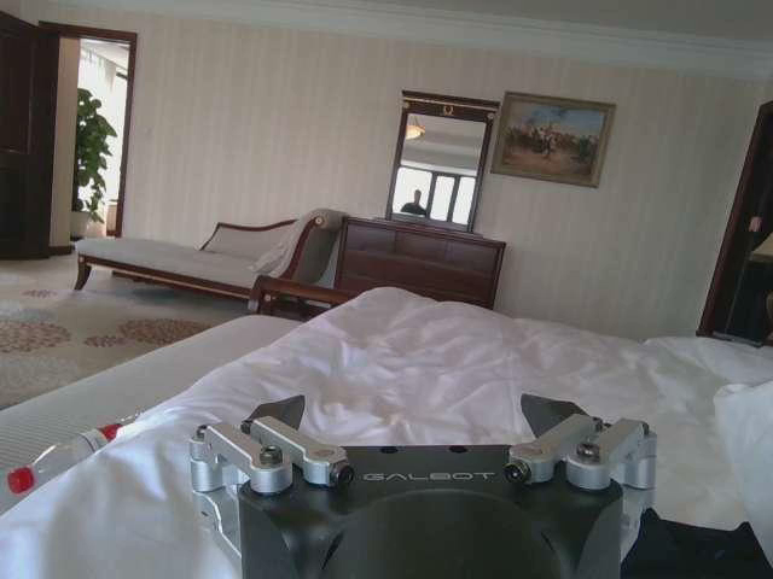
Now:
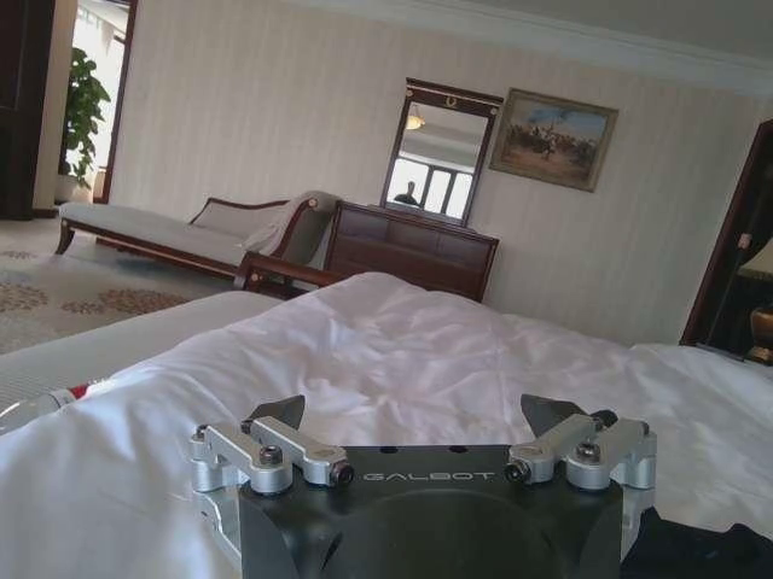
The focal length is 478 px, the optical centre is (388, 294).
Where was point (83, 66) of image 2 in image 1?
[89, 105]
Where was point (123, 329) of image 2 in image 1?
[145, 364]
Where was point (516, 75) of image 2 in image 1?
[510, 78]
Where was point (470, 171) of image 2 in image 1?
[473, 175]
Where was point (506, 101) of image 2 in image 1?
[503, 105]
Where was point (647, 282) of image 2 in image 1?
[660, 273]
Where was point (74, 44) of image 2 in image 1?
[79, 85]
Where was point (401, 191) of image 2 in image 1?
[407, 200]
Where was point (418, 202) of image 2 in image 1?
[424, 209]
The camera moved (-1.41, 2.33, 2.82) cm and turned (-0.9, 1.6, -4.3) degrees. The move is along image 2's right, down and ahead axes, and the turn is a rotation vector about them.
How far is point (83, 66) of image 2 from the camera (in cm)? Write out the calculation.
Same point in image 1: (89, 105)
Lens distortion: small
Corrected for the turn = (89, 105) rotated by (0.9, -1.6, 4.3) degrees = (84, 70)
Disparity in y = 70 − 66 = 4 px, too small to triangulate
Depth by eye ≈ 456.0 cm
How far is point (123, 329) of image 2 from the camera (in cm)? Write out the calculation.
Same point in image 1: (145, 364)
Lens distortion: small
Corrected for the turn = (145, 364) rotated by (0.9, -1.6, 4.3) degrees = (124, 338)
Disparity in y = 338 − 329 = 9 px, too small to triangulate
Depth by eye ≈ 113.0 cm
